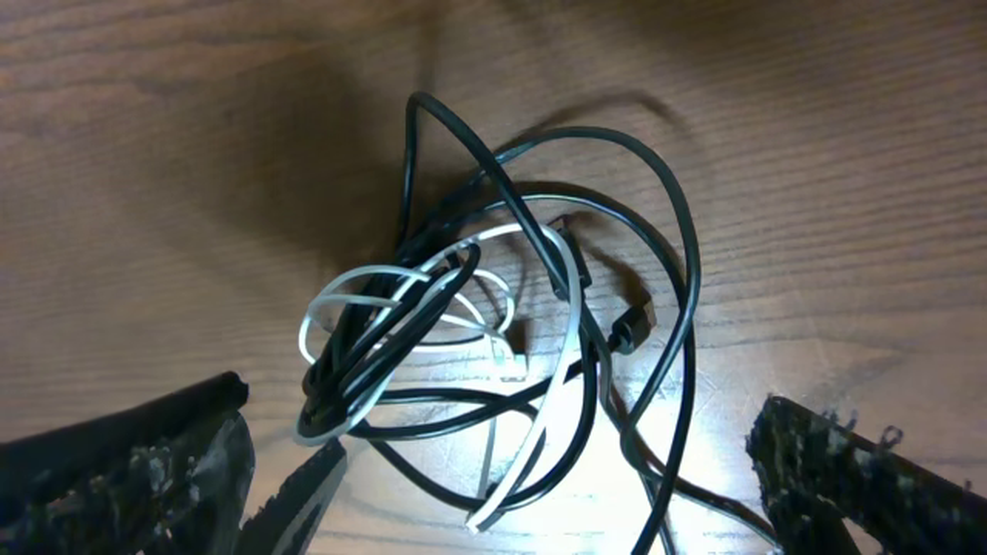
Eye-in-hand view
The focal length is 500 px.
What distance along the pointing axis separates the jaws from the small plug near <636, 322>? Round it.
about 12 cm
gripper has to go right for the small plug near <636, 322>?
yes
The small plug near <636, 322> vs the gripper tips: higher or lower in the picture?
higher
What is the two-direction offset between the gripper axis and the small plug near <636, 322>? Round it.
6 cm to the right, then 4 cm down
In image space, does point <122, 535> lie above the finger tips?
no
